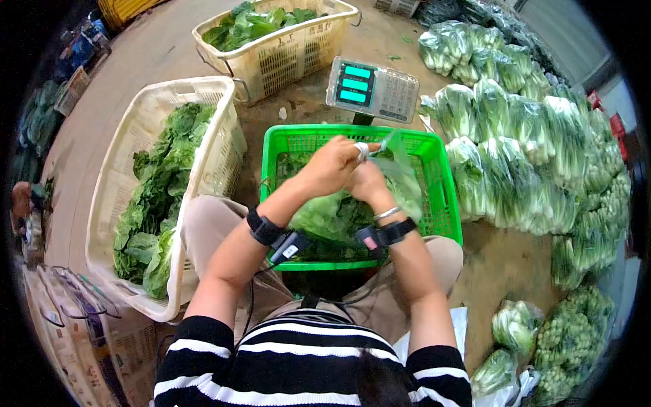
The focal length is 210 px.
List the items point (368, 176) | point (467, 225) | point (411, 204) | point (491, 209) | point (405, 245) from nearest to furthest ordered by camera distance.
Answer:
point (405, 245), point (368, 176), point (411, 204), point (491, 209), point (467, 225)

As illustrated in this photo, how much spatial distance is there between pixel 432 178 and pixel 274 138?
1.861 feet

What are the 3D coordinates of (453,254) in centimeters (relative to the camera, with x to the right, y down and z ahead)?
(25.5, 10.3, 36.1)

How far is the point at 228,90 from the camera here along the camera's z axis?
459mm

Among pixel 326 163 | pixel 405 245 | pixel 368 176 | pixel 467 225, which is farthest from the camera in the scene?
pixel 467 225

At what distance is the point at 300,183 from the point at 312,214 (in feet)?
0.658

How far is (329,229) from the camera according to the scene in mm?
457

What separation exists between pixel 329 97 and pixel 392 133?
0.611 ft

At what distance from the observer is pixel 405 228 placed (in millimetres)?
335

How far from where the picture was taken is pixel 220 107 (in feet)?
1.443

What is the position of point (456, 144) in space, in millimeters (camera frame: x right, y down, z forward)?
(558, -261, 763)

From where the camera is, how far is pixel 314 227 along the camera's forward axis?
1.596 feet

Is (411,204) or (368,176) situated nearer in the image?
(368,176)

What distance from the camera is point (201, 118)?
1.779ft

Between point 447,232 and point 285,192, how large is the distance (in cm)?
57.3

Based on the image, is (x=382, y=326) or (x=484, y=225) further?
(x=484, y=225)

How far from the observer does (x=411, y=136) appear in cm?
65.5

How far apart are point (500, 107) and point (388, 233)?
2.891ft

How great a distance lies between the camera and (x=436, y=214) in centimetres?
67.2

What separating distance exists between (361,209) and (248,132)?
0.674 m

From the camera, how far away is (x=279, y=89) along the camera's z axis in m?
0.862

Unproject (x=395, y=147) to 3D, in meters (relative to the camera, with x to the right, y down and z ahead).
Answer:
(0.159, -0.136, 0.468)
